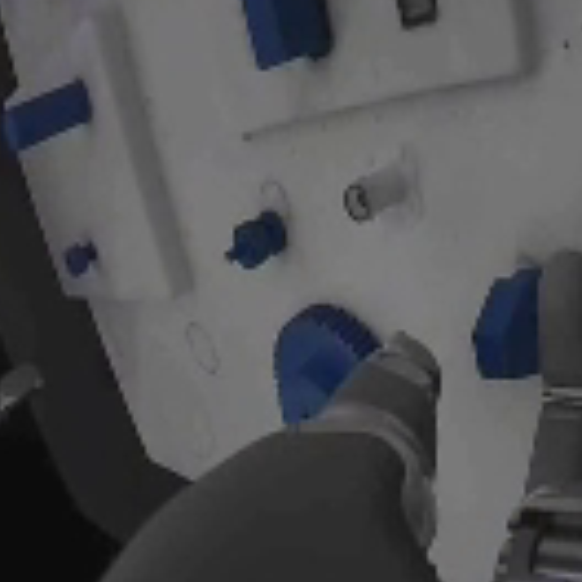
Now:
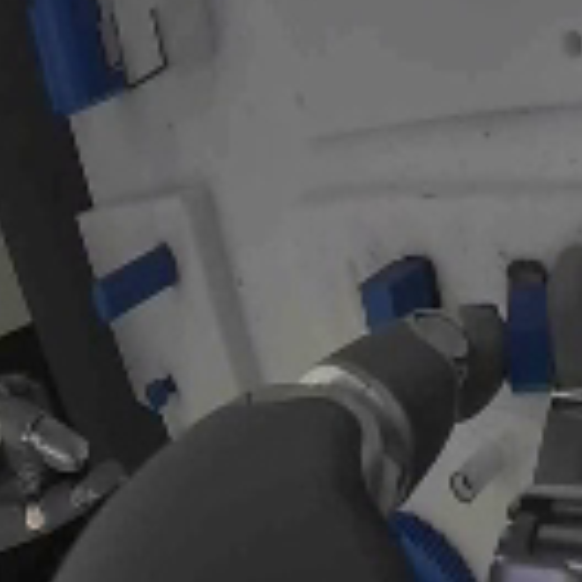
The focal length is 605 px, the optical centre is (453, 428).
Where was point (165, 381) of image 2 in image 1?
[85, 247]
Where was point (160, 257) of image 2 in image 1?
[74, 92]
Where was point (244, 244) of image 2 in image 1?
[150, 49]
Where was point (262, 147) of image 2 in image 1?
out of view
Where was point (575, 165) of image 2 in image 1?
out of view
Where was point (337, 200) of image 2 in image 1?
out of view
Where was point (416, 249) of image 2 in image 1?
out of view
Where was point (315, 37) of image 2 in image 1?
out of view
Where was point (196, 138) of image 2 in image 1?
out of view
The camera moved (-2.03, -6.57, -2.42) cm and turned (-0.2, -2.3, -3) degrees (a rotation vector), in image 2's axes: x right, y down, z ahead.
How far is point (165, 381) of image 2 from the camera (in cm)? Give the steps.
Match in image 1: (85, 247)
Lens distortion: too large to triangulate
Estimated depth ≈ 29.4 cm
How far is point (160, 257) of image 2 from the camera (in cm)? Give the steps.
Match in image 1: (74, 92)
Lens distortion: too large to triangulate
Estimated depth ≈ 23.9 cm
